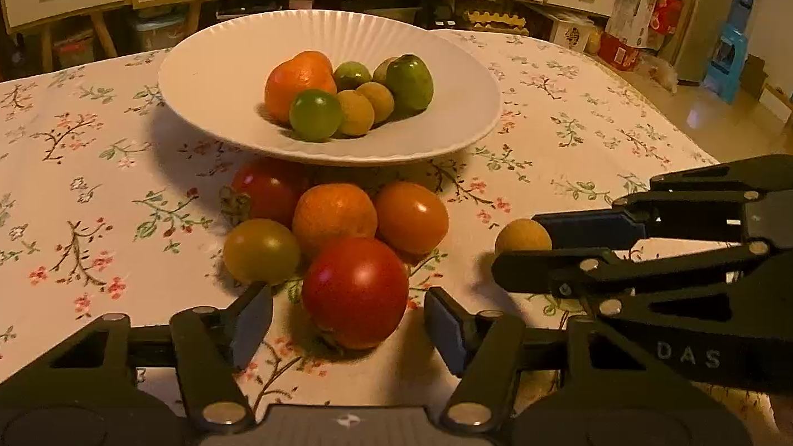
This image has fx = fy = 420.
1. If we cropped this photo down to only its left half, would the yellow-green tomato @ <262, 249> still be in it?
yes
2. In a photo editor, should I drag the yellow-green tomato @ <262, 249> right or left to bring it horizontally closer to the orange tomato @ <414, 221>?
right
